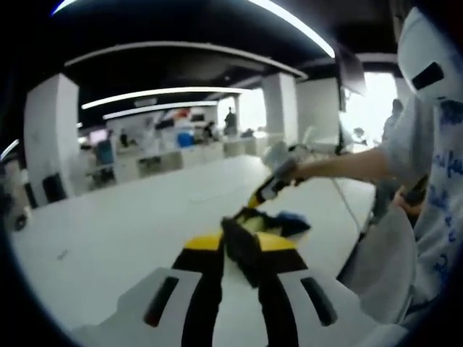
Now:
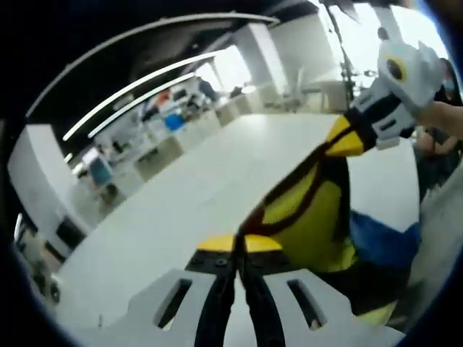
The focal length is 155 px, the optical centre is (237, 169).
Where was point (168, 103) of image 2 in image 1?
[184, 121]
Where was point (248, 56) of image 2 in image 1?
[270, 102]
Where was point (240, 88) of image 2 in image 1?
[253, 131]
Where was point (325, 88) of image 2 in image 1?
[326, 150]
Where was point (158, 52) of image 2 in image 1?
[194, 71]
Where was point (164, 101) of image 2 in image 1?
[181, 118]
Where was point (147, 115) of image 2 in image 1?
[161, 124]
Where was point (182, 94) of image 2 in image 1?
[200, 118]
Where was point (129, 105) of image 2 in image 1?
[149, 108]
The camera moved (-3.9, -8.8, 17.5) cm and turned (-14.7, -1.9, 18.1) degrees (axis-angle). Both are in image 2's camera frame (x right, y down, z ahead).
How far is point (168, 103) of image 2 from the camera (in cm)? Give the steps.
In image 1: (184, 121)
Lens distortion: too large to triangulate
Depth by eye ~ 564.5 cm
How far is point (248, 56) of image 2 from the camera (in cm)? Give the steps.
In image 1: (270, 102)
Lens distortion: too large to triangulate
Depth by eye ~ 367.3 cm
